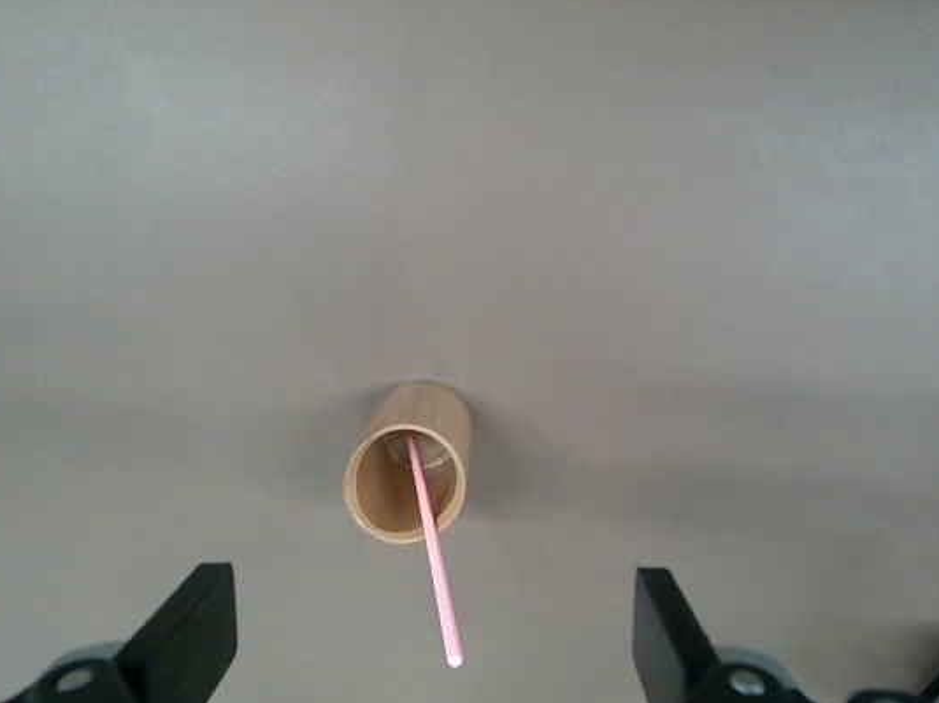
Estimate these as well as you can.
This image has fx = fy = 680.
Is the tan cup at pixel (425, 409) leftward or rightward of the gripper?
(a) left
(b) right

(a) left

How far are you from the pale-pink chopstick? Measure from the fingertips.
(a) 0.21 metres
(b) 0.29 metres

(b) 0.29 metres

how far do the fingers have to go forward to get to the tan cup
(a) 0.31 metres
(b) 0.15 metres

(a) 0.31 metres

